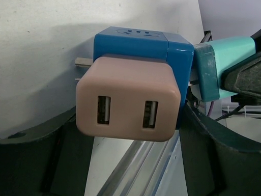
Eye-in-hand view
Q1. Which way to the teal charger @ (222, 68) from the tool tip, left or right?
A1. Right.

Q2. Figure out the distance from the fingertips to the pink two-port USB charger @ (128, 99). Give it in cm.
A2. 6.7 centimeters.

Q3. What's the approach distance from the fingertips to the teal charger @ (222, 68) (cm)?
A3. 1.0 centimeters.

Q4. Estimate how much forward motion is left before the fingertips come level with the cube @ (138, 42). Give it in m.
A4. 0.005 meters.

